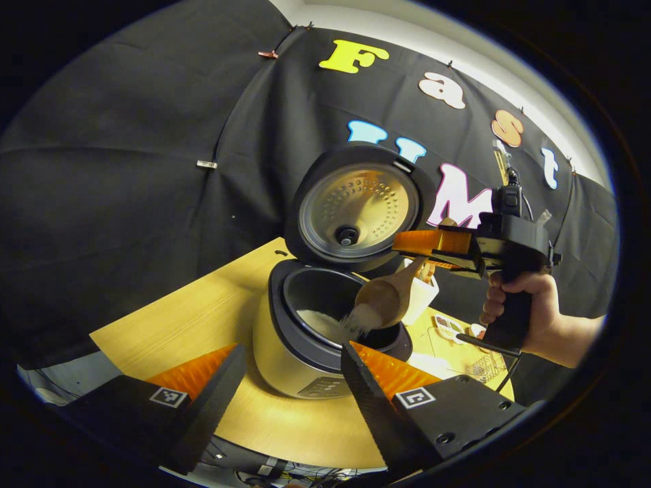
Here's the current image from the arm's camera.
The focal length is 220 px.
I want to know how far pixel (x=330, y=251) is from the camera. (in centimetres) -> Looks like 39.3 cm.
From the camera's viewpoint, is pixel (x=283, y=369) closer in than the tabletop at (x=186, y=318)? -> Yes
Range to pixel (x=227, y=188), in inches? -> Somewhere near 32.0 in.
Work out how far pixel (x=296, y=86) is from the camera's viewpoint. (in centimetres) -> Somewhere near 71.6 cm.
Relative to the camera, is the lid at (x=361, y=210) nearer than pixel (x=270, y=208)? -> Yes
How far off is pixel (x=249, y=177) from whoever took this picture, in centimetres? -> I'd estimate 81.4 cm.
